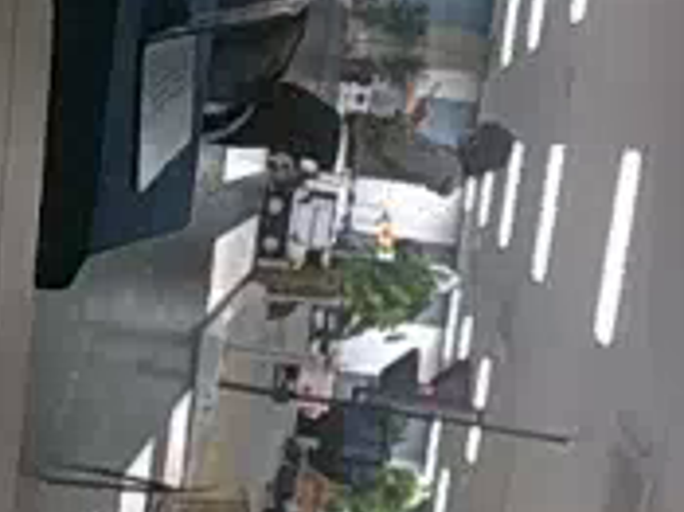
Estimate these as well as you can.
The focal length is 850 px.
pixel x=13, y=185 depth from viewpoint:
78.0 cm.
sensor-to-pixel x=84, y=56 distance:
107.6 cm.
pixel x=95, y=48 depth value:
107.1 cm.
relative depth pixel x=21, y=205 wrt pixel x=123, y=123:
-34.7 cm.
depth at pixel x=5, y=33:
72.0 cm.
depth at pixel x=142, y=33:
115.8 cm.
